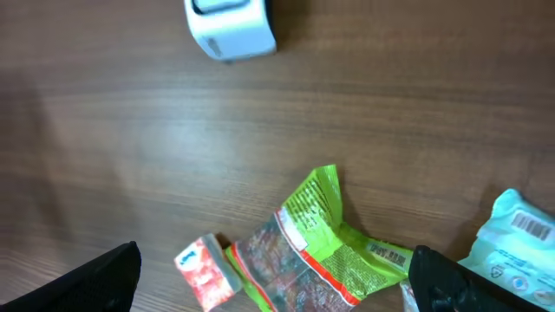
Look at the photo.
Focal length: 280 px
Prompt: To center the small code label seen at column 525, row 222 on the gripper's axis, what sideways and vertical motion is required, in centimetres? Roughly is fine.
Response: right 21 cm / down 8 cm

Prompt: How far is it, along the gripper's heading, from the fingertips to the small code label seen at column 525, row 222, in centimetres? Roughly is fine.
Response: about 12 cm

